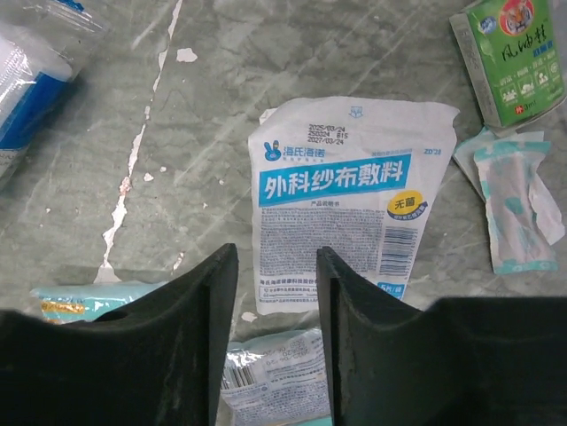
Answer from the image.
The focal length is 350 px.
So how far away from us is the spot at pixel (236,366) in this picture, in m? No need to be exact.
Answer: 0.20 meters
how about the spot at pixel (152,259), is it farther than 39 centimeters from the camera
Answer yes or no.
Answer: no
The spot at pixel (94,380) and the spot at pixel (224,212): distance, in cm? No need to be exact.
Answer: 14 centimeters
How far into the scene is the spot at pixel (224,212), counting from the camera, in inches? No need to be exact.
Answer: 7 inches
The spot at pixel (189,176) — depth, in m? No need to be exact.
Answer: 0.17 meters
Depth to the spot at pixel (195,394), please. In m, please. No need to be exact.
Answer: 0.08 meters
